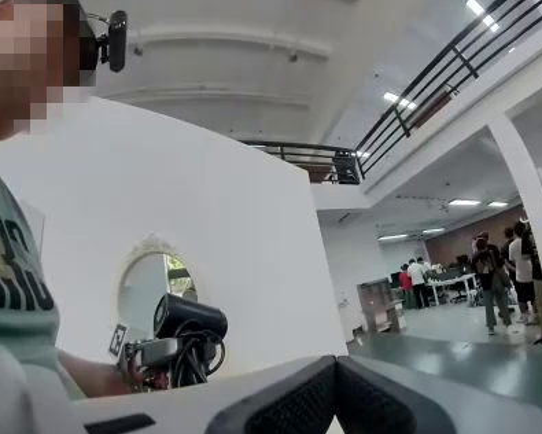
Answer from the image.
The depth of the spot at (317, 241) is 5 feet.
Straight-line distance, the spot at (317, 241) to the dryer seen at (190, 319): 4 feet.
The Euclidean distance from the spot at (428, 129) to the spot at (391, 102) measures 14 feet.
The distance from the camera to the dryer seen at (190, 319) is 1 foot.
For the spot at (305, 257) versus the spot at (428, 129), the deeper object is the spot at (428, 129).
